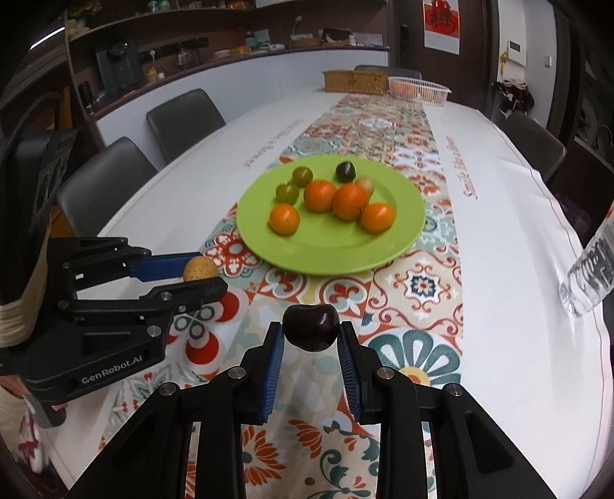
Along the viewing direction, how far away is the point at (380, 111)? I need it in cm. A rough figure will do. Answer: 56 centimetres
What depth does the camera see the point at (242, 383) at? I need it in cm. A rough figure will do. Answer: 7 centimetres
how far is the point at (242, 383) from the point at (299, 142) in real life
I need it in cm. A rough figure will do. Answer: 46 centimetres
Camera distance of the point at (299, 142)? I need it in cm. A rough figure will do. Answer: 43 centimetres
